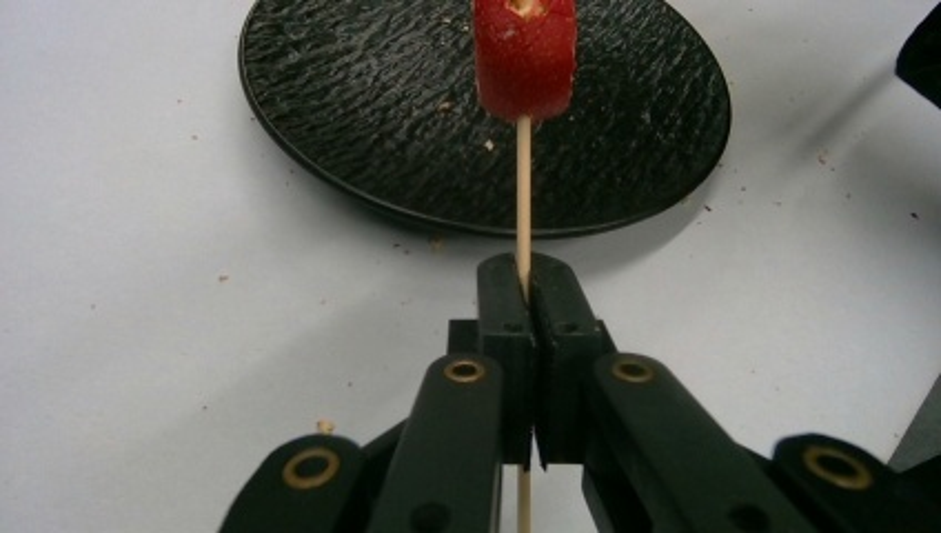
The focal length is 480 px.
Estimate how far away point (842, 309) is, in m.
0.180
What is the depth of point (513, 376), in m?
0.078
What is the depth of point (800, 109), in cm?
24.8
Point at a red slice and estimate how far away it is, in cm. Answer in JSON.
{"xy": [524, 36], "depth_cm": 8.5}
